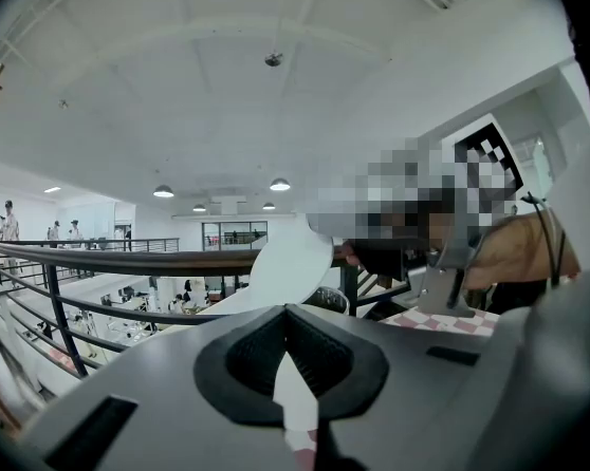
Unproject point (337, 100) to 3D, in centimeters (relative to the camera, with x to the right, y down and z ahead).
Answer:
(89.3, -259.7, 246.4)

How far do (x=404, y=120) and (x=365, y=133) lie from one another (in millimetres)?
774

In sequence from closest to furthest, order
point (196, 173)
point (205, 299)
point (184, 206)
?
point (196, 173) → point (184, 206) → point (205, 299)

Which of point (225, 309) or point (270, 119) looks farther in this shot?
point (270, 119)

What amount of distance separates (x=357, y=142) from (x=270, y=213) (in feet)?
15.567

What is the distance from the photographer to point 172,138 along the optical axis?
2.757 metres

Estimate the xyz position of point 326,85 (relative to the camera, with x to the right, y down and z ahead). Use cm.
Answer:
(60.9, -260.7, 209.3)

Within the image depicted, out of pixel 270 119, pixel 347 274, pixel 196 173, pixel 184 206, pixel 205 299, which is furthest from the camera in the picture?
pixel 205 299

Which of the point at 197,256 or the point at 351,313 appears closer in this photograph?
the point at 197,256

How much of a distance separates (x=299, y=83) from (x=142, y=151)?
4176 mm

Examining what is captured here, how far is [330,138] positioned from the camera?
328.3cm

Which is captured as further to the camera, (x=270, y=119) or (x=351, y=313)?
(x=270, y=119)

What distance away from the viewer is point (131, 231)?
3301 millimetres

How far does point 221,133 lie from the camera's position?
305.1cm

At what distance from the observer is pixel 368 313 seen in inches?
89.83

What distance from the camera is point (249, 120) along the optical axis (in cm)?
283.7

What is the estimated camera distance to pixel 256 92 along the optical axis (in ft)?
7.075

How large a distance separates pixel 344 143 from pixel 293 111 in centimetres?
123.4

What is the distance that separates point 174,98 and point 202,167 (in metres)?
2.545

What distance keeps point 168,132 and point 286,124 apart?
2.733 metres

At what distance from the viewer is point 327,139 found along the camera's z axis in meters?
3.419

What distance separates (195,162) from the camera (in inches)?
152.12

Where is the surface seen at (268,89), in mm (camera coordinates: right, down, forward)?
(-423, -2575, 2123)
